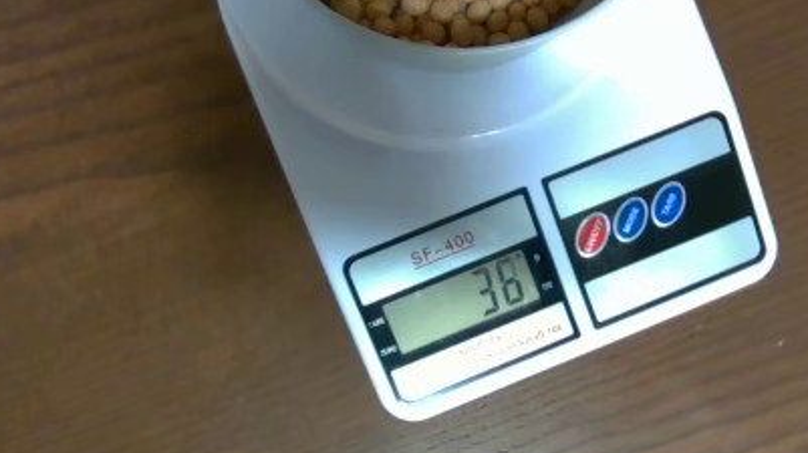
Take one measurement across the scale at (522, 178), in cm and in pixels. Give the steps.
Real size ≈ 15.1 cm
Edges: (296, 200), (706, 33)
Size in pixels = √((706 - 296)² + (200 - 33)²) = 443 px
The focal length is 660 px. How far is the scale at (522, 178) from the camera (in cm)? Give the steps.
Depth = focal length × real size / size in pixels = 660 × 15.1 / 443 = 22.5 cm
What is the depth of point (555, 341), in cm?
22.9
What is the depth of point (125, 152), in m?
0.237
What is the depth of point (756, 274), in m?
0.232
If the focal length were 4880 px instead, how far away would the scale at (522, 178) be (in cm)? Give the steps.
Depth = focal length × real size / size in pixels = 4880 × 15.1 / 443 = 166.3 cm
